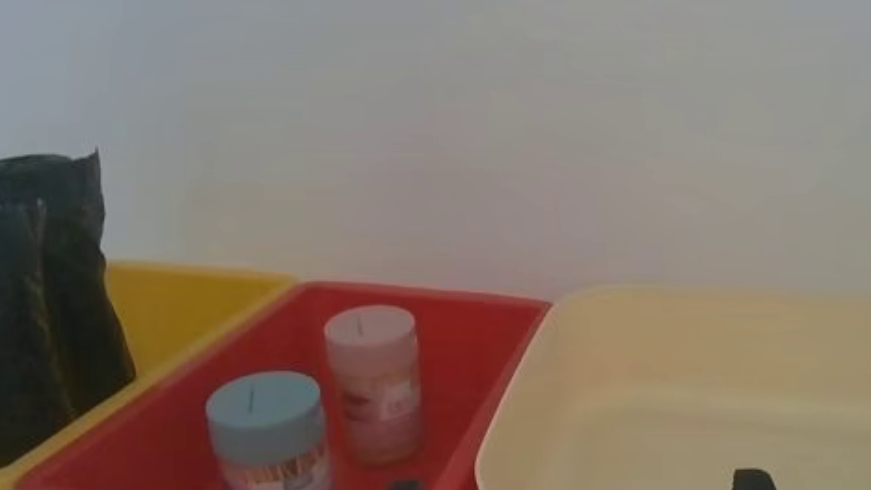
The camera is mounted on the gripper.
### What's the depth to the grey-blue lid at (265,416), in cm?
30.2 cm.

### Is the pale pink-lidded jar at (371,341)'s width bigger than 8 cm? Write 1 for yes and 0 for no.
0

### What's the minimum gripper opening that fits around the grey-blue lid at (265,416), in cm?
4.5 cm.

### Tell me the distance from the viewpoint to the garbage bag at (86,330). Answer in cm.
41.2 cm.

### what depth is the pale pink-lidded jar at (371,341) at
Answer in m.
0.362 m.

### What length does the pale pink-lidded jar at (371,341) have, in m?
0.084 m.

